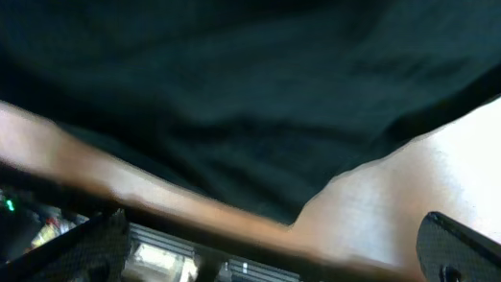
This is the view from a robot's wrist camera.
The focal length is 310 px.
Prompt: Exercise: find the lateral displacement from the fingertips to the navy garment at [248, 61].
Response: 1.5 centimeters to the left

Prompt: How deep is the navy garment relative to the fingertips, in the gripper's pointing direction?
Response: 9.9 centimeters

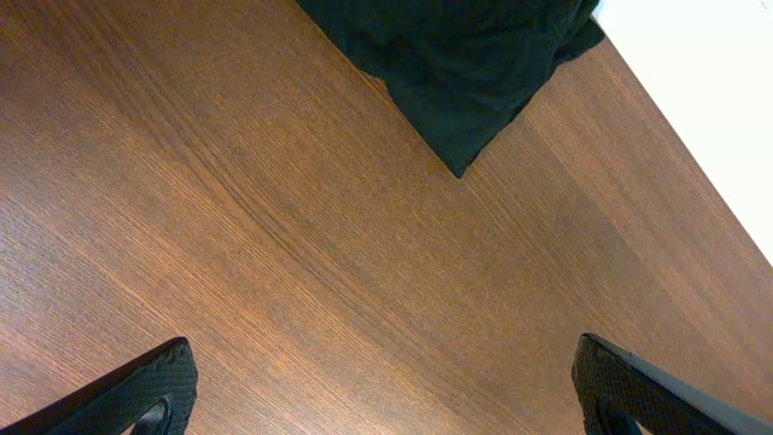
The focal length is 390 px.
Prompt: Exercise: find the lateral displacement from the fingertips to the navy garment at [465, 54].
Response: 6.9 centimeters to the right

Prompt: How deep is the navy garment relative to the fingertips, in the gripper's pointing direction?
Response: 30.6 centimeters

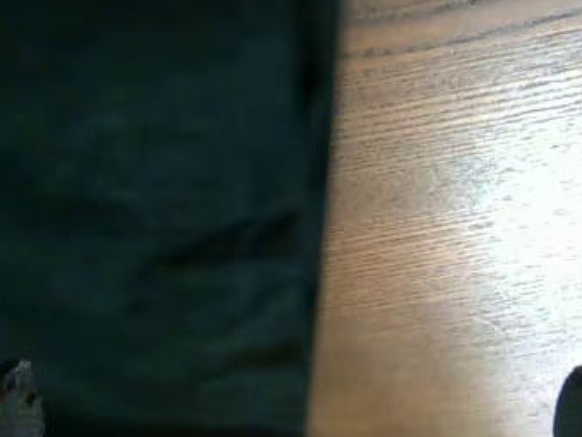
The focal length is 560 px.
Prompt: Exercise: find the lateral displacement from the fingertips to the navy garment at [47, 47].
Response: 7.5 centimeters to the left

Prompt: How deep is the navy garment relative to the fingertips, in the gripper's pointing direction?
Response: 9.5 centimeters

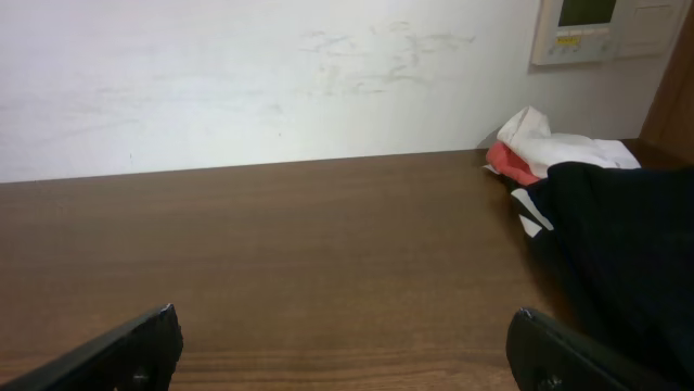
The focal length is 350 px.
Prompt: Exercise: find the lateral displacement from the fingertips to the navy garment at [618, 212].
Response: 27.5 centimeters to the right

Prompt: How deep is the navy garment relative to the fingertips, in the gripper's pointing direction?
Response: 24.2 centimeters

